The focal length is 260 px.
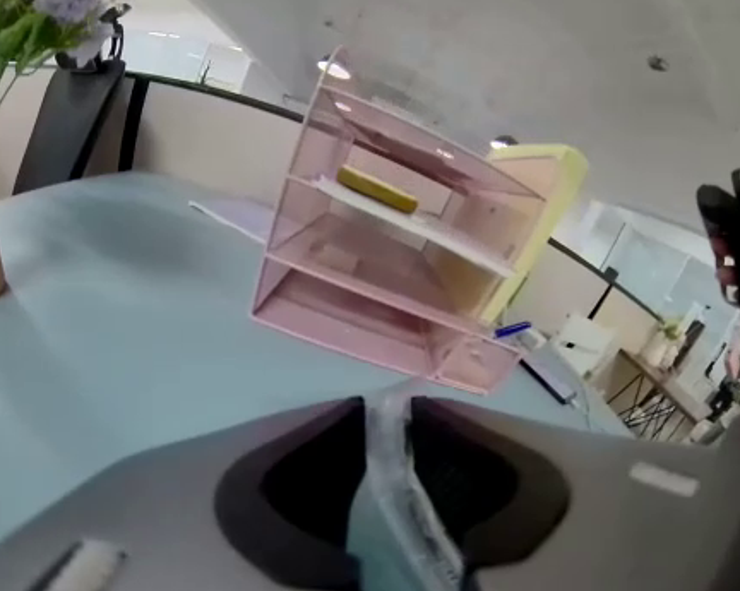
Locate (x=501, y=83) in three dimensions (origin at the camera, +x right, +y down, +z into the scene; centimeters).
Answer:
(222.9, -355.9, 322.3)

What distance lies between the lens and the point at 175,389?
0.545 feet

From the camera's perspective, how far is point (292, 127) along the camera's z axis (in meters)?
0.549

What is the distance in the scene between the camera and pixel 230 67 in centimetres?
342.9

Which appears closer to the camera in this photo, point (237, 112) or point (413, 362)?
point (413, 362)

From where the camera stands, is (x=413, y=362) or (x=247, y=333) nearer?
(x=247, y=333)

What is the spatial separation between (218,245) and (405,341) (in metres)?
0.329

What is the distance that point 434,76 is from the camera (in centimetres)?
385.4

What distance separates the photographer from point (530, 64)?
249.4 cm

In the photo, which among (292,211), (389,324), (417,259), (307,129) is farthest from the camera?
(417,259)

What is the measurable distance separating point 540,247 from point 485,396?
0.210m

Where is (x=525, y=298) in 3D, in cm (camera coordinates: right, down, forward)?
(56.9, 2.0, 86.4)

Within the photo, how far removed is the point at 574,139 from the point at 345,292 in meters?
5.643

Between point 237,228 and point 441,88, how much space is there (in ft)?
18.843

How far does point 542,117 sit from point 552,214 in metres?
5.367

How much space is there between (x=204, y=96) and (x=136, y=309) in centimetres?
61.3

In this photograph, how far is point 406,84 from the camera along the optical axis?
4502 mm

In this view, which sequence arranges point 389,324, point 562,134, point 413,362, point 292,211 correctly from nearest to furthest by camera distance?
point 292,211, point 413,362, point 389,324, point 562,134

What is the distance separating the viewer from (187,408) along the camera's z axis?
0.160 meters

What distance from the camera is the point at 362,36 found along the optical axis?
131.98 inches

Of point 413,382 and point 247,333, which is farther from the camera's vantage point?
point 413,382

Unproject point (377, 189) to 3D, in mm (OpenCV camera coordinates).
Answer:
(6, -88, 201)

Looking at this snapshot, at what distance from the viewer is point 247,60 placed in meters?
3.429
